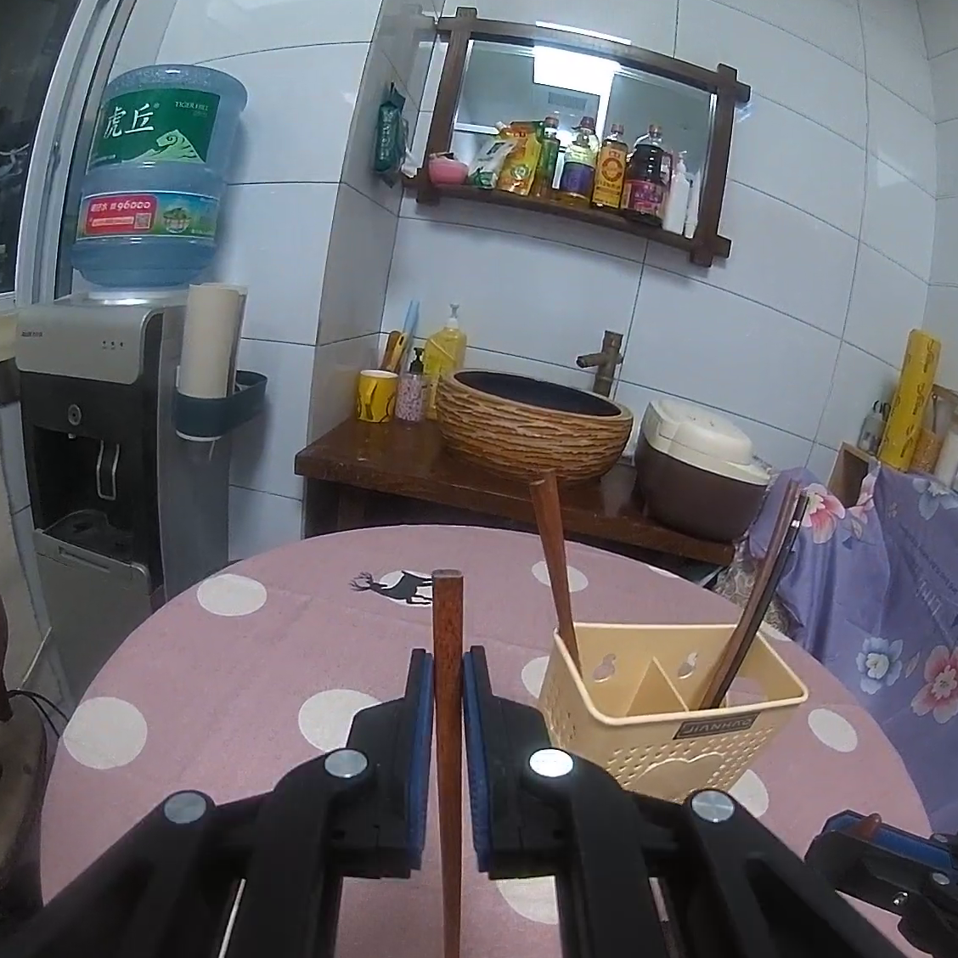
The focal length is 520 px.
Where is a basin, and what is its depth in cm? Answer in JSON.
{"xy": [521, 425], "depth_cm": 83.2}
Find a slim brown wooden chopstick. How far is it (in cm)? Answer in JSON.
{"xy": [454, 640], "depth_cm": 11.7}
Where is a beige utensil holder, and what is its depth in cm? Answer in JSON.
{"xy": [652, 752], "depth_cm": 21.8}
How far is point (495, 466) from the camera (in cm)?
89.7
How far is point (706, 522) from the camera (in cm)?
80.1
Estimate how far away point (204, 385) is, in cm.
68.2
